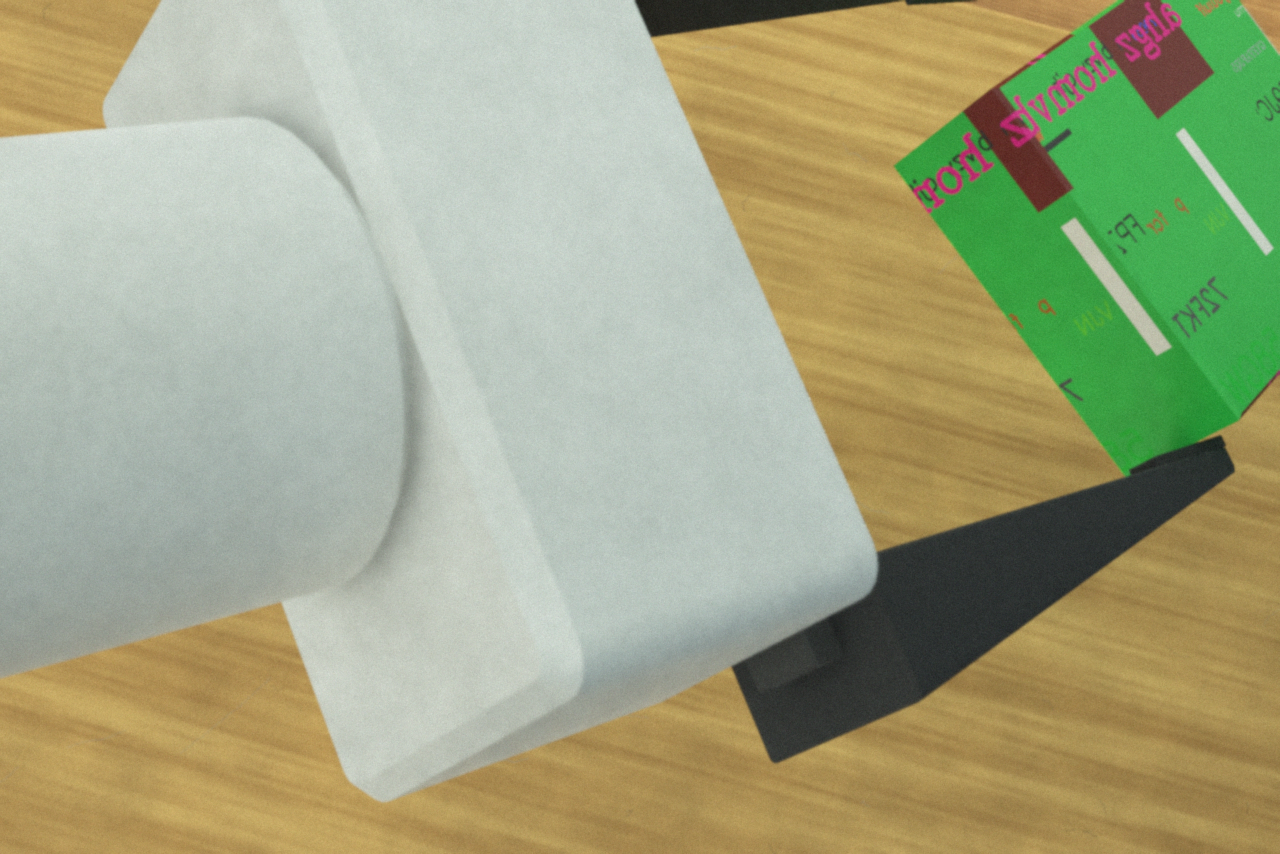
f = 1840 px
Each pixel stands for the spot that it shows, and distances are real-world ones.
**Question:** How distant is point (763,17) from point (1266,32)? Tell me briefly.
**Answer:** 119.4 cm

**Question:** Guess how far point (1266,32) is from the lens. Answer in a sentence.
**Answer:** It's roughly 139.6 cm from the lens.

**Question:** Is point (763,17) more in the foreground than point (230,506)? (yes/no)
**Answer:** no

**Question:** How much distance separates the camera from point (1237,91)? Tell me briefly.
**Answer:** About 34.8 cm.

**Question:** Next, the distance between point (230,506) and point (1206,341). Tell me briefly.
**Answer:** approx 18.2 cm

